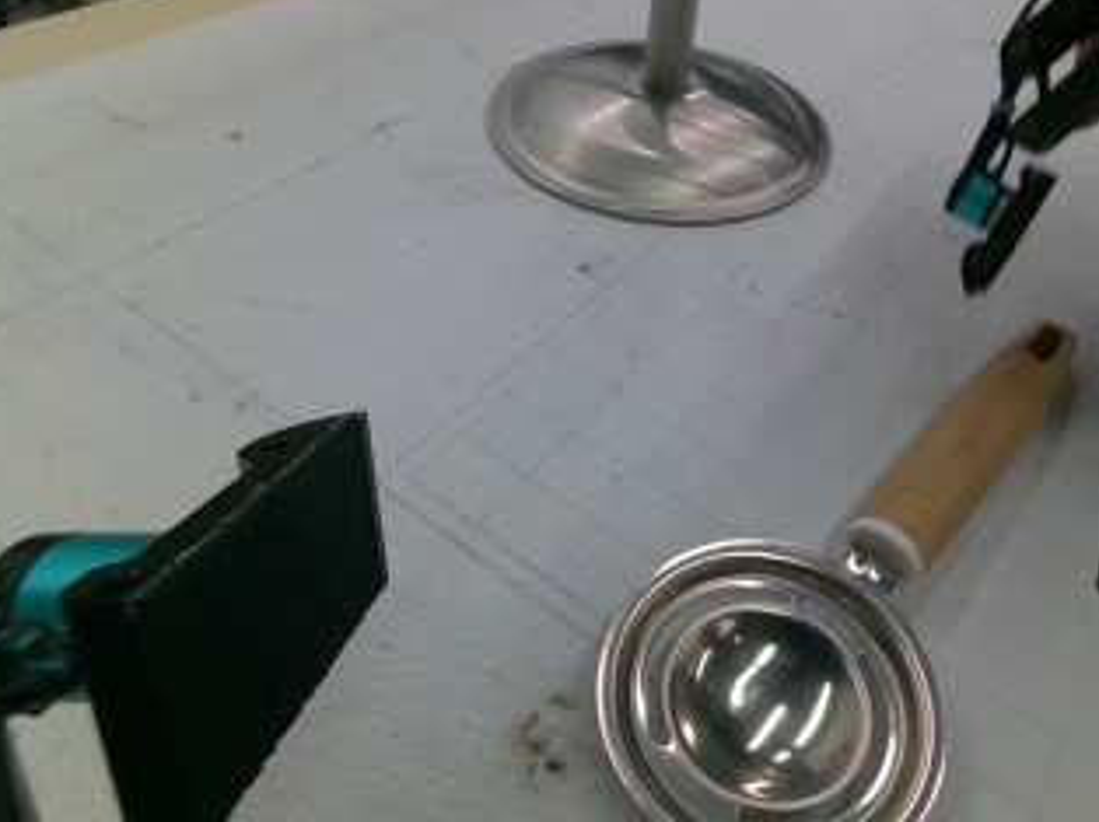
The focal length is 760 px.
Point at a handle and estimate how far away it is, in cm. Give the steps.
Pixel: (918, 505)
Edge pixels: (935, 420), (1003, 471)
Span in pixels = √((1003 − 935)² + (471 − 420)²) = 85 px
True span ≈ 2.2 cm
Depth = focal length × true span ÷ span in pixels = 760 × 2.2 ÷ 85 = 19.7 cm
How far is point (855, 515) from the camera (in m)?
0.19
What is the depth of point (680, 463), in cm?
21.3
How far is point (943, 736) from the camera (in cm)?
16.7
